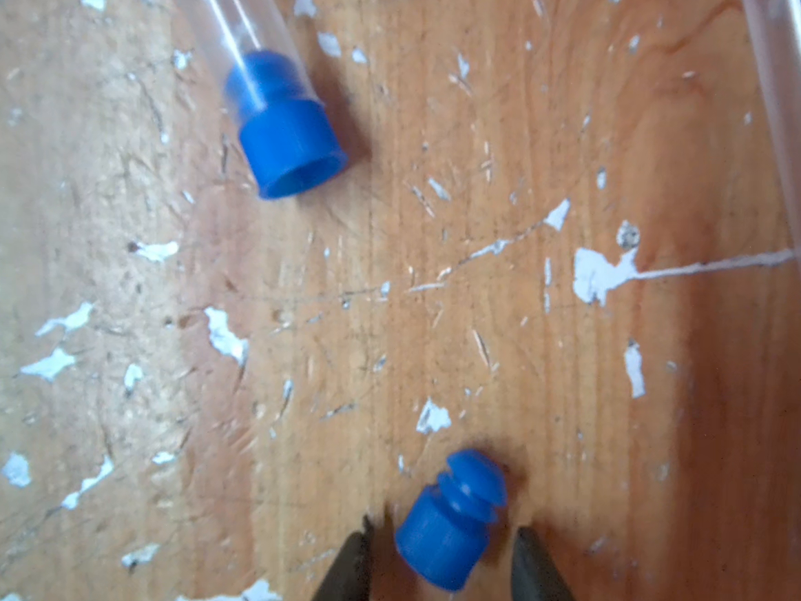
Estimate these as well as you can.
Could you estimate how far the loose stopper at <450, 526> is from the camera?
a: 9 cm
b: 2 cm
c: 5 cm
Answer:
a
